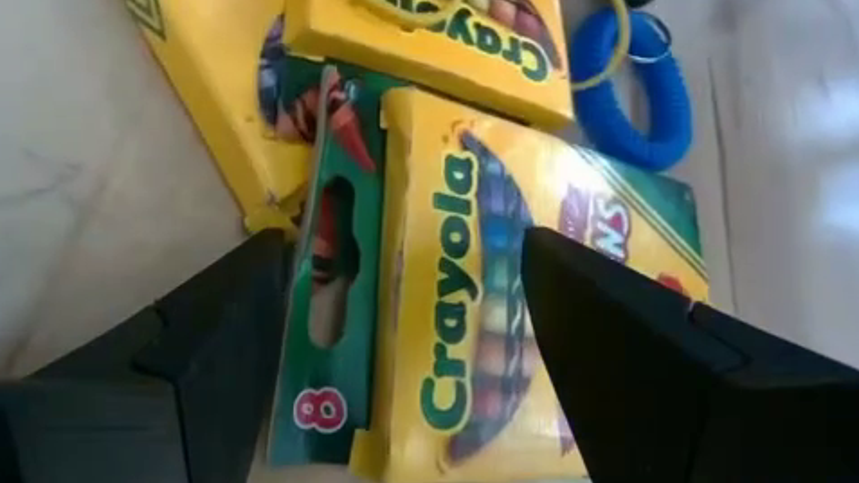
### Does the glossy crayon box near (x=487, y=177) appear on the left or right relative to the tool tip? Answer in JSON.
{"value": "right"}

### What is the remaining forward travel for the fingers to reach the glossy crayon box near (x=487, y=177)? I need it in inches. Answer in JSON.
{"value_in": 0.6}

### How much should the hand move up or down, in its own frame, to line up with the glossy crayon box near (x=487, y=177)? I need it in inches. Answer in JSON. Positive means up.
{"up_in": 0.4}

